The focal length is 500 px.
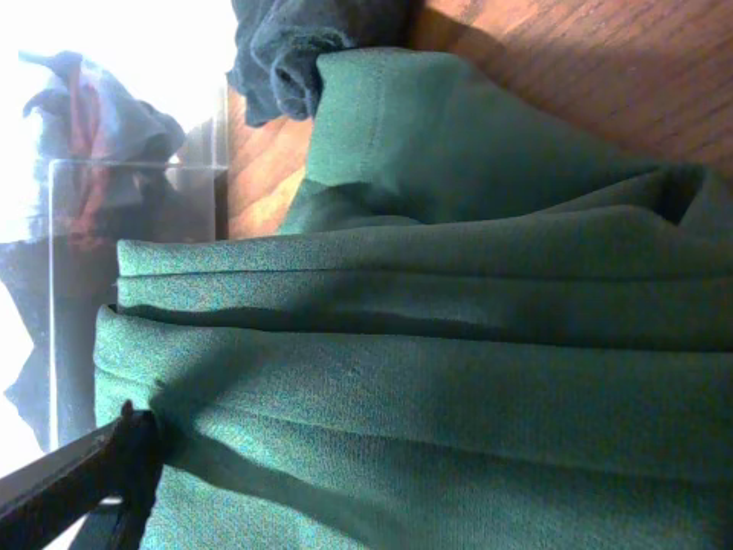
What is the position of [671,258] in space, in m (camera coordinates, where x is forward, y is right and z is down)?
(0.061, 0.040, -0.002)

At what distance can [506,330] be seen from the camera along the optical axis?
6.7 centimetres

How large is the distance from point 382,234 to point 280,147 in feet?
0.633

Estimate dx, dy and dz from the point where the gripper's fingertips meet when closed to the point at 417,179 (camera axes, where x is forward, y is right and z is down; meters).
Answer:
(0.033, 0.006, -0.059)

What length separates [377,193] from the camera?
142mm

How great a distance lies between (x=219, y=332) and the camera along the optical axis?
8.5cm

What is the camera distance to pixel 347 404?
7.2 cm

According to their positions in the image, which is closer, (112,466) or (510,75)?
(112,466)

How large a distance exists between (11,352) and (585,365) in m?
0.296

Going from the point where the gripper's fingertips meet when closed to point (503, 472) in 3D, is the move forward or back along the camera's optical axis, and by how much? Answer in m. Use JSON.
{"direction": "back", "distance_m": 0.032}

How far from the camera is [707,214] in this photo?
0.072m

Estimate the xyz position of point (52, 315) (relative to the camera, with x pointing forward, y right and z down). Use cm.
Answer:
(27.8, -16.8, 2.2)

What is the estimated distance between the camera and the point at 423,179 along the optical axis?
0.126 m

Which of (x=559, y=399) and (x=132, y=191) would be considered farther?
(x=132, y=191)

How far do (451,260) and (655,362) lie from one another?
2.9 cm

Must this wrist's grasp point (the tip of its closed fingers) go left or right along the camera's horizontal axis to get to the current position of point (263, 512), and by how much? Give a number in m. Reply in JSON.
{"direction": "left", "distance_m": 0.025}

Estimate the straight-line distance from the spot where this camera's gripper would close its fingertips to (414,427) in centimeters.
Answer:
3.1

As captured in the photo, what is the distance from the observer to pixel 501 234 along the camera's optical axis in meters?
0.068

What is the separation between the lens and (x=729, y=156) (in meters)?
0.078

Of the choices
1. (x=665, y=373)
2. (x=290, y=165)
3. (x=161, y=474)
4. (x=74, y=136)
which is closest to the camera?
(x=665, y=373)

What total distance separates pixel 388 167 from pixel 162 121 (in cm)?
23.2

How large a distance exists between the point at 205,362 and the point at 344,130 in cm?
8.6

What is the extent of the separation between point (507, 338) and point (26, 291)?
28.4 centimetres

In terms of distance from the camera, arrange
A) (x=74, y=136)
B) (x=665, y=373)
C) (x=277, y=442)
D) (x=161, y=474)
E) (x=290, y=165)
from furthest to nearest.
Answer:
(x=74, y=136)
(x=290, y=165)
(x=161, y=474)
(x=277, y=442)
(x=665, y=373)

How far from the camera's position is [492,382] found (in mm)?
64

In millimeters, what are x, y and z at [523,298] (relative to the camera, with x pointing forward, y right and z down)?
(66, 21, 3)

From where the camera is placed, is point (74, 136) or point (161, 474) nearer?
point (161, 474)
